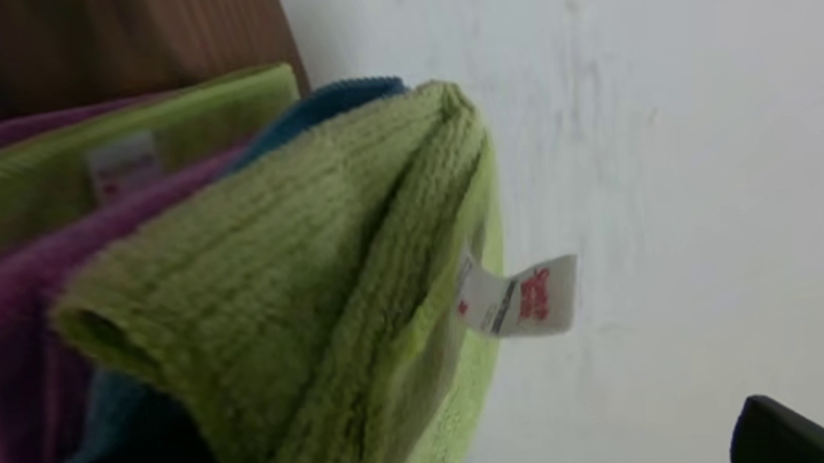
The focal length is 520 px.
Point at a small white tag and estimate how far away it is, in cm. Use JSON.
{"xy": [122, 161], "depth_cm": 14.2}
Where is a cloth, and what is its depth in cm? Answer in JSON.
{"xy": [32, 193], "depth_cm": 11.9}
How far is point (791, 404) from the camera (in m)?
0.401
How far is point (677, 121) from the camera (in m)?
0.293
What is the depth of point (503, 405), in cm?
47.8
